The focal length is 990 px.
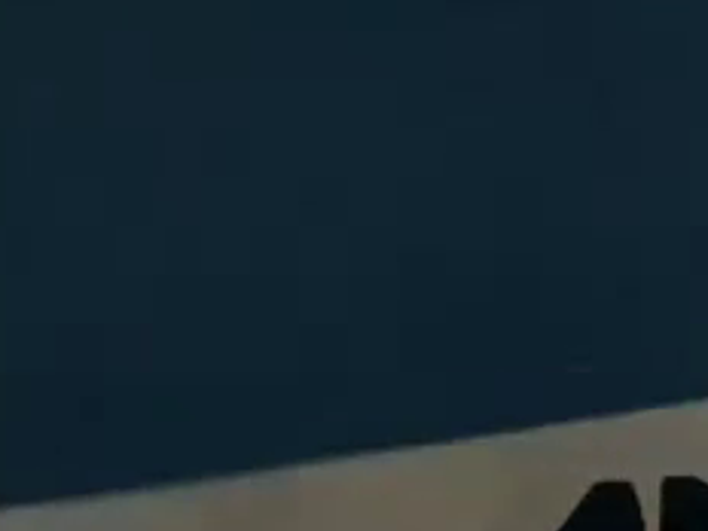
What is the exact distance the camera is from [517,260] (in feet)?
0.503

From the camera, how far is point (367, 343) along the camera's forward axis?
0.154 m

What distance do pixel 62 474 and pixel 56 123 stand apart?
0.052 m

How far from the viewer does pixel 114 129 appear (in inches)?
6.29

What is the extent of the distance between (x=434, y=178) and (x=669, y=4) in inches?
1.85

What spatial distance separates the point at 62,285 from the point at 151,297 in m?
0.013

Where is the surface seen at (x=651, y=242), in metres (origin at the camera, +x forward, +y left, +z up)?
(0.152, -0.047, 0.004)

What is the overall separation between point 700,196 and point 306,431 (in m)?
0.072

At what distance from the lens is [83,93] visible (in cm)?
16.1

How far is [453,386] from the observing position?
0.152 meters

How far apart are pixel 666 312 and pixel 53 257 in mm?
93

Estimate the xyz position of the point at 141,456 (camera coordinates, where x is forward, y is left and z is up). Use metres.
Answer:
(0.155, 0.031, -0.029)

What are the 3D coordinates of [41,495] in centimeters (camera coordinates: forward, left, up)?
(15.6, 4.5, -3.4)

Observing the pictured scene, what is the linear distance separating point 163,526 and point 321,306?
4.0 cm

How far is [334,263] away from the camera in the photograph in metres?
0.155

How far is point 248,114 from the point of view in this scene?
15.8 centimetres

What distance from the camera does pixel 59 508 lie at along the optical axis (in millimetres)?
155

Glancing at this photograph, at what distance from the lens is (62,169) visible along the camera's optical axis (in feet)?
0.524
